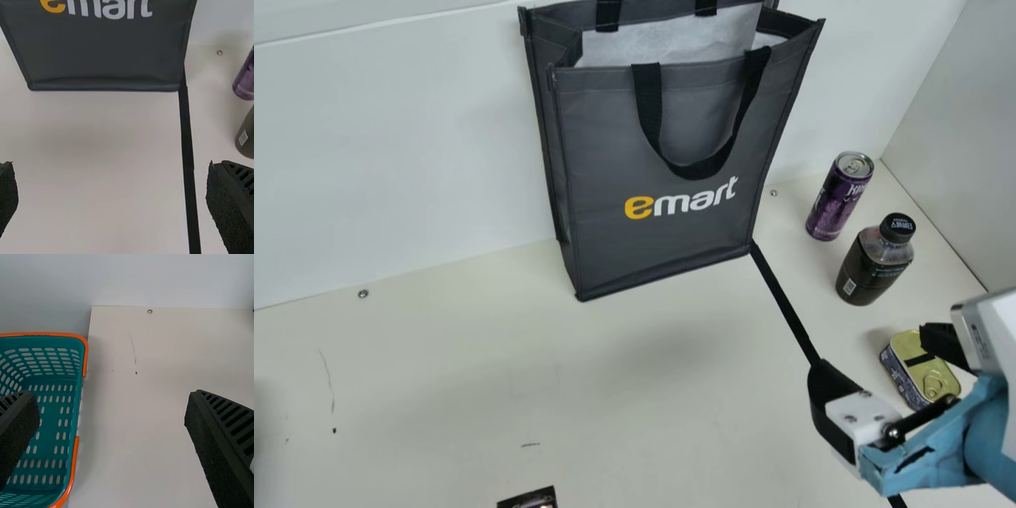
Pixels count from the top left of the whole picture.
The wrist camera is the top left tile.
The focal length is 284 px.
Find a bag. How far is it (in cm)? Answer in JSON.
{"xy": [109, 58], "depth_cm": 46.7}
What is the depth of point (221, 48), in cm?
60.7
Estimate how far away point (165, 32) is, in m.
0.423
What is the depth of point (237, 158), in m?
0.493
